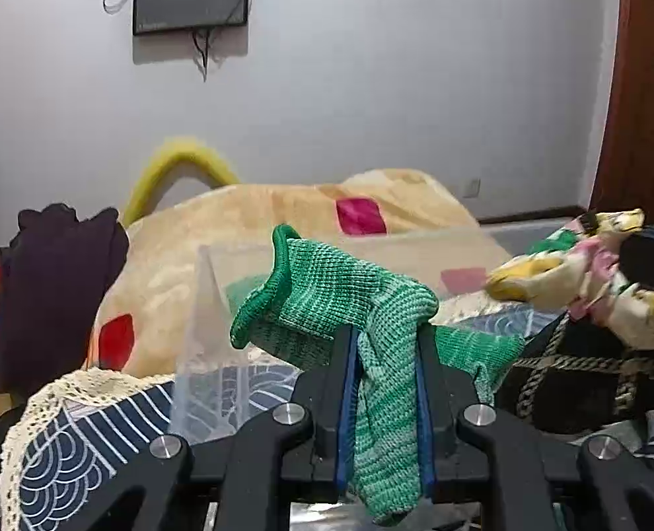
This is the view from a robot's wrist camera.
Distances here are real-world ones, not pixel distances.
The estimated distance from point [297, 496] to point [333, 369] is 35 mm.
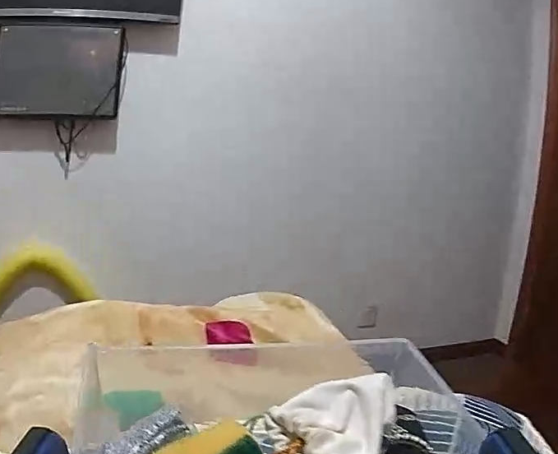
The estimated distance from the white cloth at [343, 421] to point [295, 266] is 1563 mm.
